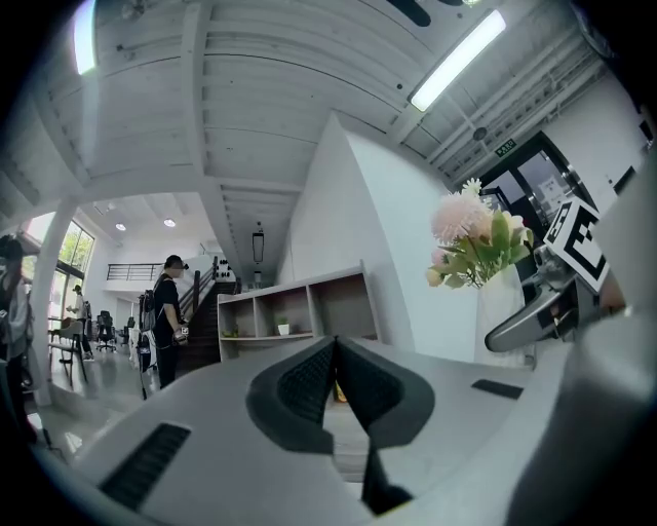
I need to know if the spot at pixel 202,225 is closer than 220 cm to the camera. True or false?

false

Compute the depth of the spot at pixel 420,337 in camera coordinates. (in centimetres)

About 54 cm.

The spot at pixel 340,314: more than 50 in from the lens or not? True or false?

false

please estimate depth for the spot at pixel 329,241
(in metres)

1.20 m or so.

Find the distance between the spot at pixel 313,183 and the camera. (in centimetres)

About 156 cm.

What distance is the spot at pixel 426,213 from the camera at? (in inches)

Depth: 39 in.

